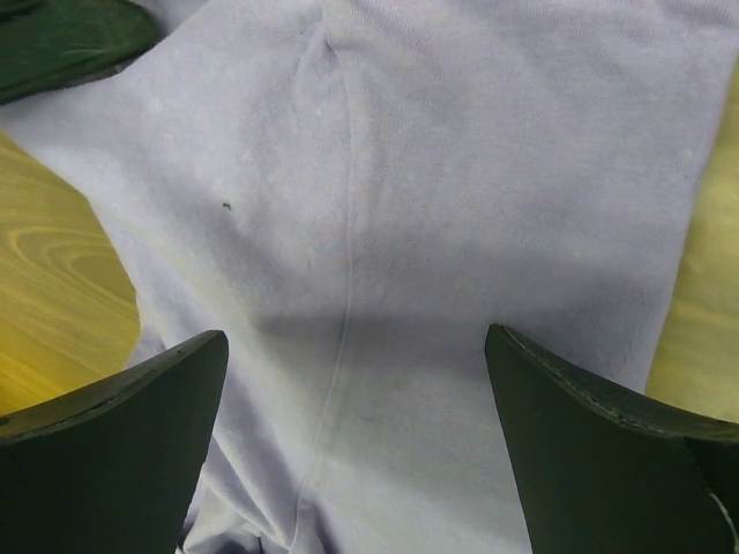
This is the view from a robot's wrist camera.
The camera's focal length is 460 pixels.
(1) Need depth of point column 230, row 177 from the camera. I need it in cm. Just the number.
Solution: 17.2
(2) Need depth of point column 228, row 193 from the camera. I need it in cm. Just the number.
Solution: 17.3
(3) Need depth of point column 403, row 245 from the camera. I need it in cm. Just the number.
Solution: 15.9
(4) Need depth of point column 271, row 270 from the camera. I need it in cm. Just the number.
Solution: 17.4
